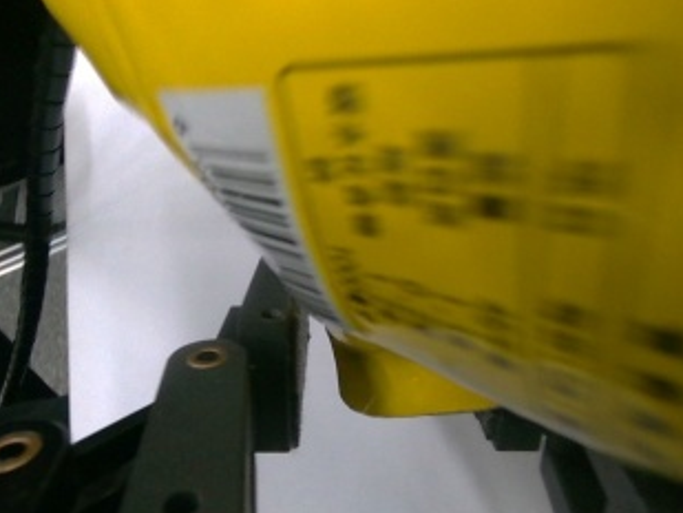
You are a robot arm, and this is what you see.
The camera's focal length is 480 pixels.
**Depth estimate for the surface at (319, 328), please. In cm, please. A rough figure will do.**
16 cm or so.

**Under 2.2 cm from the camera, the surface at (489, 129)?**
No

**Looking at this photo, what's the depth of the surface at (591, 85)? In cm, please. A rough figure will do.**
The depth is 3 cm.

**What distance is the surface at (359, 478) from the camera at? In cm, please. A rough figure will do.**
Approximately 13 cm.

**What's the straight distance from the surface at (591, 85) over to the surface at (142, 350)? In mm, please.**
174 mm

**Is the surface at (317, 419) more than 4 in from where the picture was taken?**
Yes

